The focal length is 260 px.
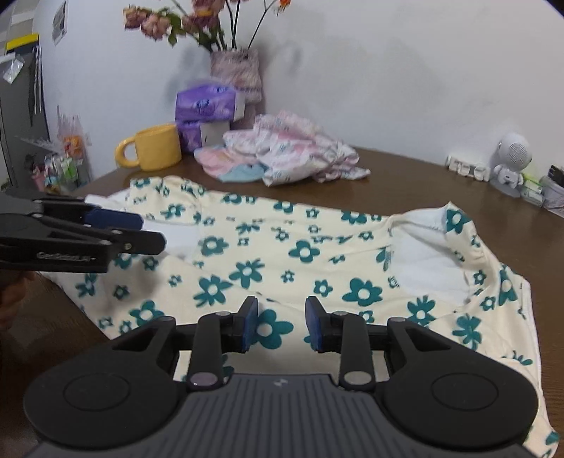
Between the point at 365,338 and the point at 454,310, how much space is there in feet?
0.50

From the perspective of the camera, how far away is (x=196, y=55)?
2.168 ft

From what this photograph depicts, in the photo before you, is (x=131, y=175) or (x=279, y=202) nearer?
(x=279, y=202)

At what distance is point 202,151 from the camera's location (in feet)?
1.47

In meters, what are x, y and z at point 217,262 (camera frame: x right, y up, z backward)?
(-0.057, -0.021, -0.229)

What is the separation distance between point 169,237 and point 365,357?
24.9 cm

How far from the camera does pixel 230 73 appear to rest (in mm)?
527

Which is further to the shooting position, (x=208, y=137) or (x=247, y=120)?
(x=247, y=120)

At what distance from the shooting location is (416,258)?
230 mm

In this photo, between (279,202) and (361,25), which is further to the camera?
(361,25)

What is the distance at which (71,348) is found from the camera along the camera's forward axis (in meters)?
0.14

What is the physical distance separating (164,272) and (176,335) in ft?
0.45

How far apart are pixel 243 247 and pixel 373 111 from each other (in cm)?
49.4

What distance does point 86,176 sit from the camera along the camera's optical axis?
1397 mm

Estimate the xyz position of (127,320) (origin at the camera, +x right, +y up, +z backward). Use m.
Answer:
(-0.116, -0.061, -0.167)

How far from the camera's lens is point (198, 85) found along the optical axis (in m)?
0.49

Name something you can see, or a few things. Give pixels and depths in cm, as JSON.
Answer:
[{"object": "brown wooden counter", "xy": [405, 180], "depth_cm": 41.5}, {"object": "glossy yellow mug", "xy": [155, 148], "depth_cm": 45.0}, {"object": "flowered garment", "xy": [282, 254], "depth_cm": 23.9}, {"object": "crumpled pink-and-white garment", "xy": [300, 152], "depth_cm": 37.1}]

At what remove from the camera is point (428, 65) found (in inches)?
16.43
